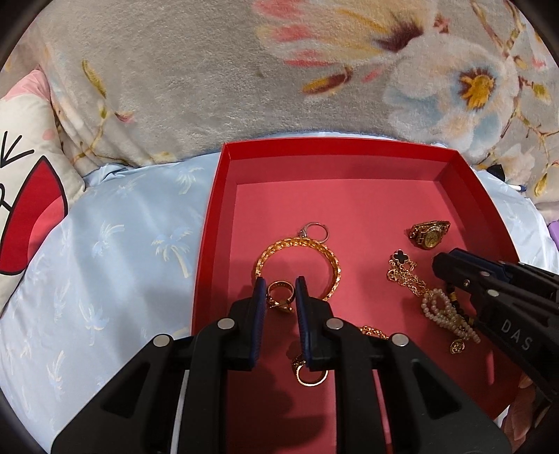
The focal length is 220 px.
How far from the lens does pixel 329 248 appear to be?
0.16 meters

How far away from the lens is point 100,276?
0.15 meters

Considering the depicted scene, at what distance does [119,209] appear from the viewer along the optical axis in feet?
0.64

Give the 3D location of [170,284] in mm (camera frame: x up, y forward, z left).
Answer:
(-46, 152, 87)

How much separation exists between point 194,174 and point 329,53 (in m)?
0.20

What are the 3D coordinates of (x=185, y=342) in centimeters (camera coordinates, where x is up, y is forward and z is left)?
(-4.7, 7.2, 3.8)

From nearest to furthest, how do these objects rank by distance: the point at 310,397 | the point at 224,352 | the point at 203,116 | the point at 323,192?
the point at 224,352, the point at 310,397, the point at 323,192, the point at 203,116

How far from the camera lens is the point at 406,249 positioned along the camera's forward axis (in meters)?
0.16

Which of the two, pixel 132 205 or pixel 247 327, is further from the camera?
pixel 132 205

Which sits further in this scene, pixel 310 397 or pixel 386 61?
pixel 386 61

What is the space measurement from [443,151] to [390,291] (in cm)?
15.9

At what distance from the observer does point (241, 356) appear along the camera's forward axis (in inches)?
2.59

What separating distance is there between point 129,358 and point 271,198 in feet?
0.60

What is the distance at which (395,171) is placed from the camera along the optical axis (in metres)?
0.19

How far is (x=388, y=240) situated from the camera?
163 millimetres

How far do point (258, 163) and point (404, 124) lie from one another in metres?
0.19

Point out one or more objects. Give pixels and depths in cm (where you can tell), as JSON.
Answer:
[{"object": "red tray", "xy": [212, 223], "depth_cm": 12.8}, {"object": "gold ring", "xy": [279, 294]}]

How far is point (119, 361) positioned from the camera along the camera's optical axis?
106 mm
